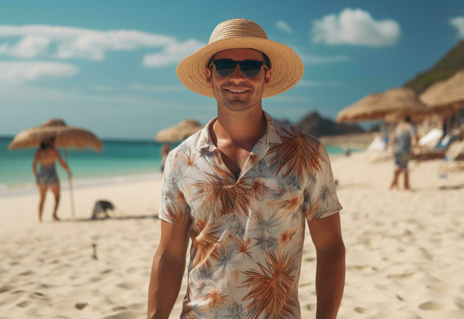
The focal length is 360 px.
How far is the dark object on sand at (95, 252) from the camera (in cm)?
429.7
